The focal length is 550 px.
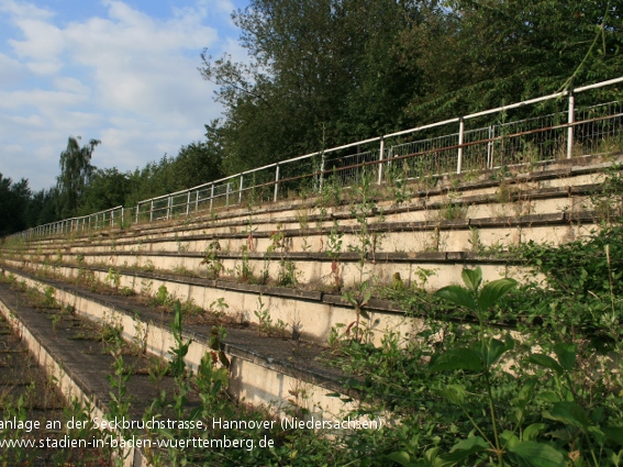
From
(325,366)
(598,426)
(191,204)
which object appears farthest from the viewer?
(191,204)

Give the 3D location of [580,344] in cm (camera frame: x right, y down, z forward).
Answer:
(117, 48, 242)

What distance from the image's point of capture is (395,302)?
3220mm

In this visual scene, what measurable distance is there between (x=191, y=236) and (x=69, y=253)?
33.1ft

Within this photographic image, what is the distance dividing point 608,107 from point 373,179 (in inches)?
155

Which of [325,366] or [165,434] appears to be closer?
[165,434]

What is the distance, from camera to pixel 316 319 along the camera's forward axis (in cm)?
385

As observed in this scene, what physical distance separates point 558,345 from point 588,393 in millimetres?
773

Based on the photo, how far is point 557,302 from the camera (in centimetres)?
266

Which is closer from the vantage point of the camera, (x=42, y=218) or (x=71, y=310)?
(x=71, y=310)

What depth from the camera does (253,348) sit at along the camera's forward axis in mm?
3388

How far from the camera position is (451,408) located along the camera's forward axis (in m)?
2.12

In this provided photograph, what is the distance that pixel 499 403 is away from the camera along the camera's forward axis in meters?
2.04

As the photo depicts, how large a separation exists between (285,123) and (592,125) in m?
14.8

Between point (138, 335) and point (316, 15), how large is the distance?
65.7ft

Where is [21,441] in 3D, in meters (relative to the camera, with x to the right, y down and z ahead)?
(-1.55, 1.11, 2.90)

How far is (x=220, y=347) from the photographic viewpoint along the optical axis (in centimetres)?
352

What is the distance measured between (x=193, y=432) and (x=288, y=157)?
1896 centimetres

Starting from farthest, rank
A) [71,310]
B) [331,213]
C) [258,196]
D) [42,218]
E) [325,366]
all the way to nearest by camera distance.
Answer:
[42,218] → [258,196] → [71,310] → [331,213] → [325,366]

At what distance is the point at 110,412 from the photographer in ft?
8.95

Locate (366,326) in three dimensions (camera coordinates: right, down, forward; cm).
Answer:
(33, 57, 337)

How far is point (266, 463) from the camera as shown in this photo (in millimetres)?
2253

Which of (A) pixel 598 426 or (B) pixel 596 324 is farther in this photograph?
(B) pixel 596 324
